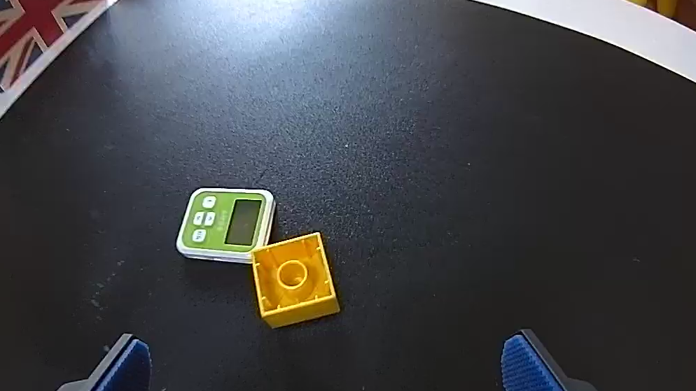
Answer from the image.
Query: Does the block seen at (294, 284) or the Union Jack box seen at (2, 31) sit farther from the camera?
Result: the Union Jack box
Query: Estimate the block seen at (294, 284)'s real width, not how big it looks in the image.
Result: approx. 32mm
